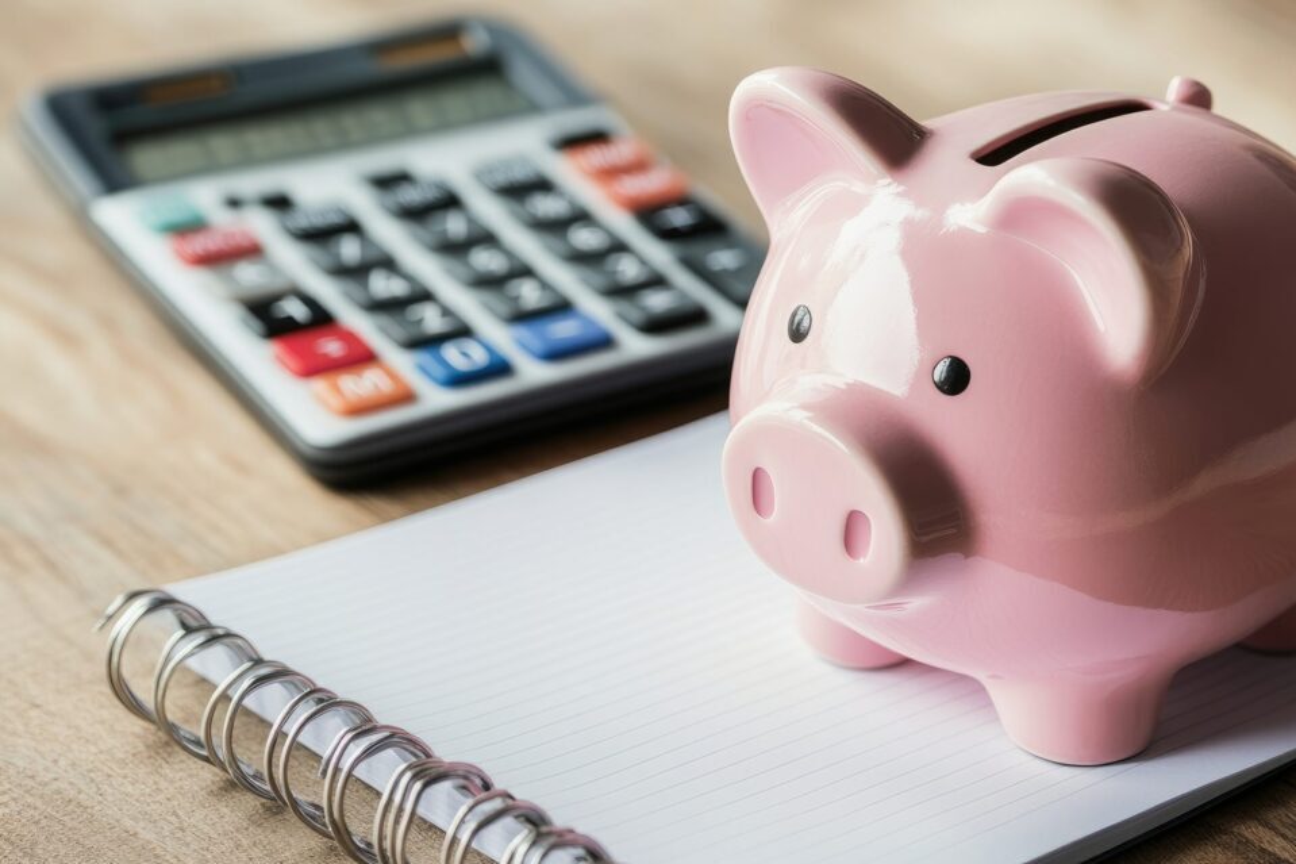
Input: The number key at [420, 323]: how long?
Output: roughly 0.7 in
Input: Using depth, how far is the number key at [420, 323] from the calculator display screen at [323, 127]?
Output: roughly 3.5 in
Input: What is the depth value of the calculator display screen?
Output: roughly 22.5 in
